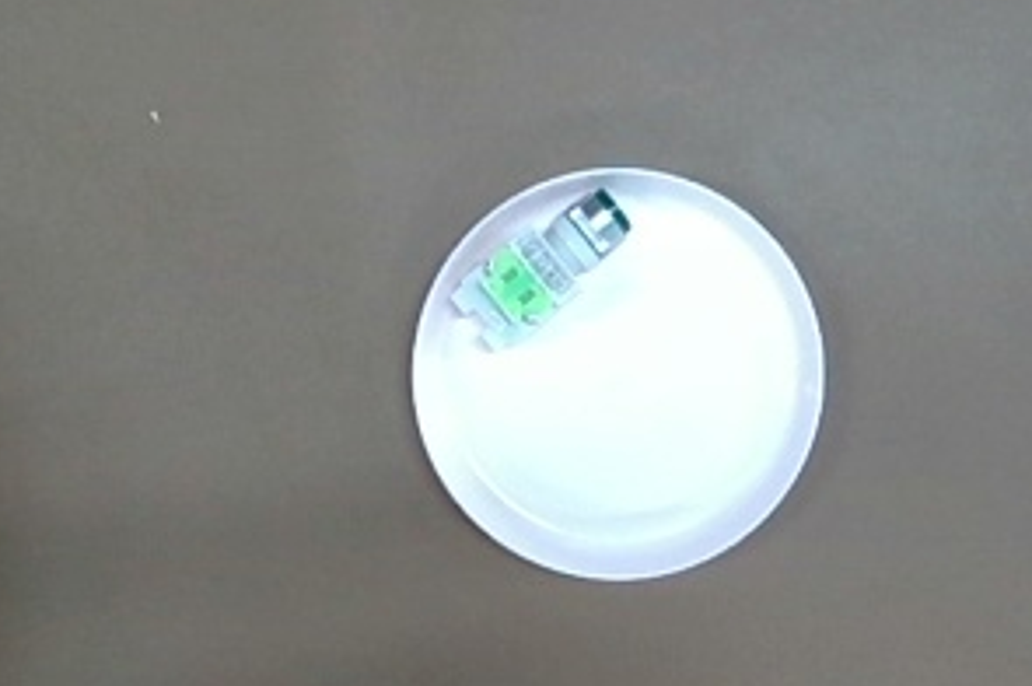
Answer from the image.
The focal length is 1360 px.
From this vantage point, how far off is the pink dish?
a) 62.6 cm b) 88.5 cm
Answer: a)
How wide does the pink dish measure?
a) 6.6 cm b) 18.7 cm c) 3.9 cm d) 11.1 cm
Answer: b)
